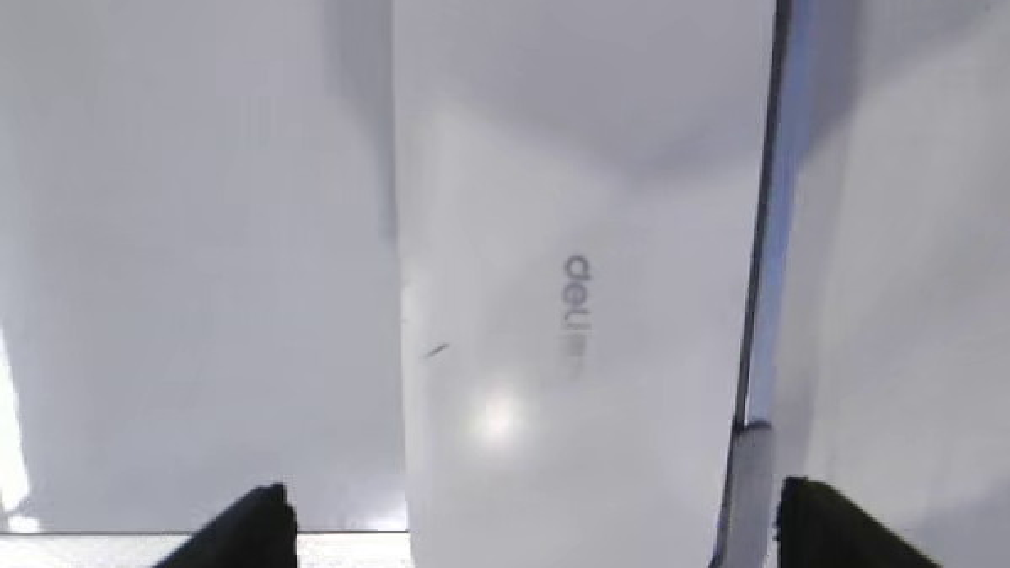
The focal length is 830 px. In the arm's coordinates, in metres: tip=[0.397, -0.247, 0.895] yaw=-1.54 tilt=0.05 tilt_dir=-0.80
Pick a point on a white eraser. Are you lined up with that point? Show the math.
White eraser: at (582, 292)
Where the gripper would land: (525, 430)
Error right in the picture: about 0.010 m
Error up in the picture: about 0.027 m
Picture right, in the arm's axes = (cos(yaw), sin(yaw)) = (cos(-1.54), sin(-1.54)) = (0.031, -1.000)
Picture up, in the arm's axes = (-sin(yaw), cos(yaw)) = (1.000, 0.031)
Move = error right * picture right + error up * picture up = 0.010 * (0.031, -1.000) + 0.027 * (1.000, 0.031) = (0.027, -0.009) m
New position = tip + move = (0.397, -0.247) + (0.027, -0.009) = (0.424, -0.256) m
Distance to move = sqrt(0.027^2 + (-0.009)^2) = 0.028 m
Lined up (within 0.02 m)? 0.028 >= 0.02, so no
